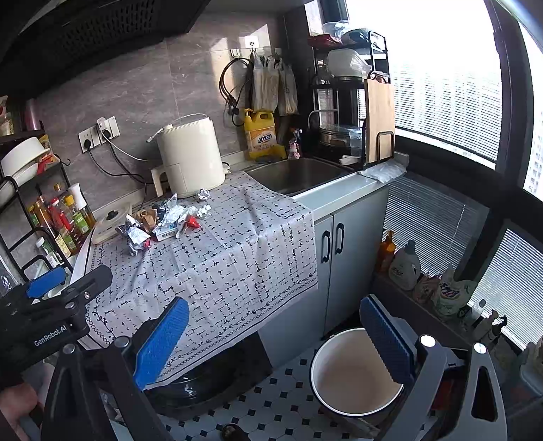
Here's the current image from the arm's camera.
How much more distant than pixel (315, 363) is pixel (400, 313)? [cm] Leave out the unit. 48.7
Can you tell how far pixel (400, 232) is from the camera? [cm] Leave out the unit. 92.5
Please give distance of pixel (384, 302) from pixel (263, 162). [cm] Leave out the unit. 95.6
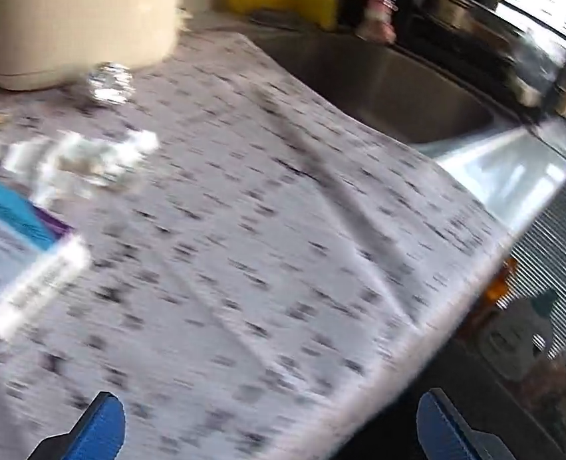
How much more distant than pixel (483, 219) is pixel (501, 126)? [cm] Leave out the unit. 17.8
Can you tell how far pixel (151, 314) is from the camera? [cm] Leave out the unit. 18.7
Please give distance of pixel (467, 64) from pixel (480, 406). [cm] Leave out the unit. 81.7
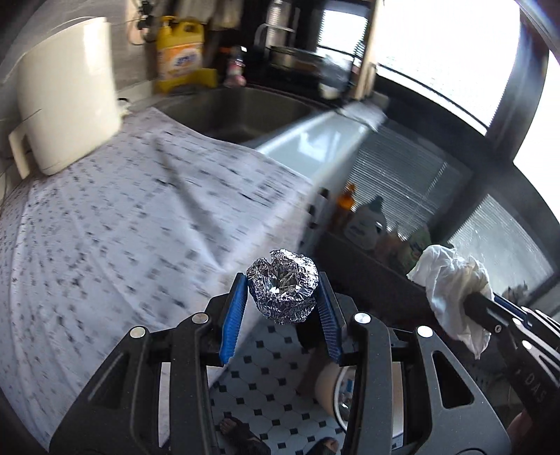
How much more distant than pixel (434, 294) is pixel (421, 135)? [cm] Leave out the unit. 47.5
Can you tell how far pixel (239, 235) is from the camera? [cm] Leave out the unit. 20.0
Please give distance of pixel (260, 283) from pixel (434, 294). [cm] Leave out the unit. 10.6
